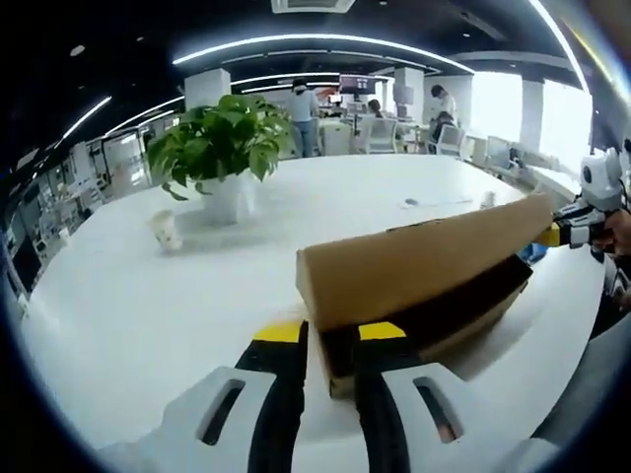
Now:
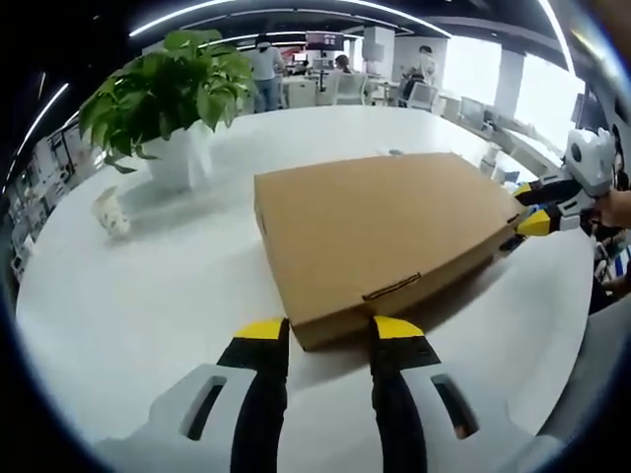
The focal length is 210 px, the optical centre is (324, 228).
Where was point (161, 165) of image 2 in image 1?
[211, 199]
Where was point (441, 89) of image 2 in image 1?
[468, 129]
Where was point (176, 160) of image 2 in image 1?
[227, 198]
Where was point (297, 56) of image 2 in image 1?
[332, 98]
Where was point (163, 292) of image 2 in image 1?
[210, 297]
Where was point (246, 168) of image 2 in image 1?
[286, 212]
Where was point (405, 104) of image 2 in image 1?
[435, 148]
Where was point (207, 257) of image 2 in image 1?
[250, 276]
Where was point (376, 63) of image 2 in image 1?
[406, 106]
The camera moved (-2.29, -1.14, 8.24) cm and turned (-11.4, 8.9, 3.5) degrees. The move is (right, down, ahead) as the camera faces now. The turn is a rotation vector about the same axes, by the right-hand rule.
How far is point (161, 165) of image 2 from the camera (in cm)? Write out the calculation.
In image 1: (211, 199)
Lens distortion: too large to triangulate
Depth by eye ≈ 28.6 cm
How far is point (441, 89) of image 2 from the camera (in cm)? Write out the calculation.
In image 1: (468, 129)
Lens distortion: too large to triangulate
Depth by eye ≈ 383.3 cm
